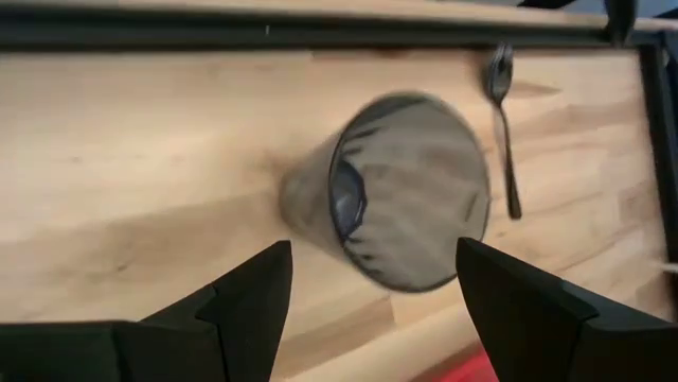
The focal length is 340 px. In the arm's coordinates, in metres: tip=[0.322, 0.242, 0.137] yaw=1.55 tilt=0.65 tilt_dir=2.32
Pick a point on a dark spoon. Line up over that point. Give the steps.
Dark spoon: at (498, 75)
Spot straight below the gripper: (260, 239)
Offset right in the picture ≈ 0.220 m
Offset up in the picture ≈ 0.150 m
Picture right, in the arm's axes = (cos(yaw), sin(yaw)) = (cos(1.55), sin(1.55)) = (0.021, 1.000)
Picture up, in the arm's axes = (-sin(yaw), cos(yaw)) = (-1.000, 0.021)
Move = offset right × picture right + offset up × picture up = 0.220 × (0.021, 1.000) + 0.150 × (-1.000, 0.021) = (-0.145, 0.223) m
New position = tip + move = (0.322, 0.242) + (-0.145, 0.223) = (0.177, 0.465) m
Length of the move = √((-0.145)² + 0.223²) = 0.266 m
Lined up to begin with (within 0.02 m)? 0.266 ≥ 0.02, so no
